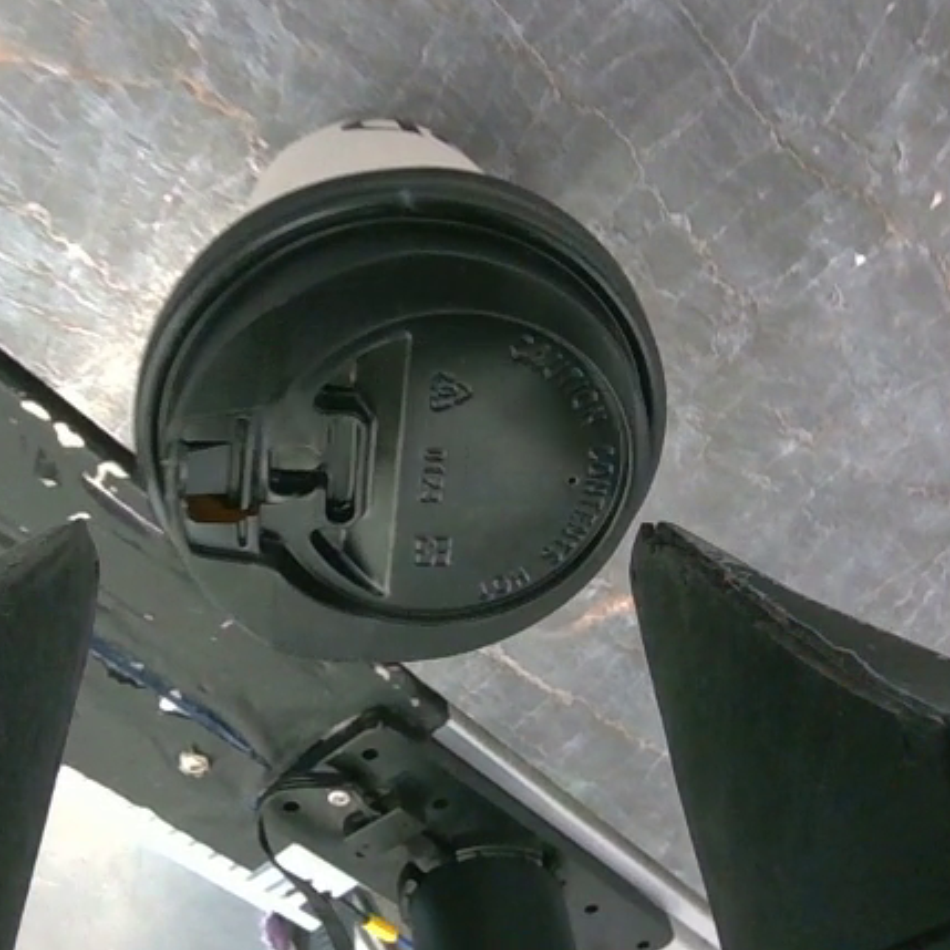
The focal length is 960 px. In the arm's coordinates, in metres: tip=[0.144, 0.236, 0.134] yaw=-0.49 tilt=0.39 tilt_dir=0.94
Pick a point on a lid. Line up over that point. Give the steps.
Lid: pixel (399, 401)
Spot straight below the gripper: (359, 520)
Gap right in the image ≈ 0.006 m
Gap up in the image ≈ 0.023 m
Image right, in the arm's axes = (cos(yaw), sin(yaw)) = (cos(-0.49), sin(-0.49)) = (0.882, -0.471)
Image up, in the arm's axes = (-sin(yaw), cos(yaw)) = (0.471, 0.882)
Move = gap right × image right + gap up × image up = 0.006 × (0.882, -0.471) + 0.023 × (0.471, 0.882) = (0.016, 0.017) m
New position = tip + move = (0.144, 0.236) + (0.016, 0.017) = (0.160, 0.253) m
Length of the move = √(0.016² + 0.017²) = 0.023 m
Lined up before the move (within 0.02 m)? 0.023 ≥ 0.02, so no
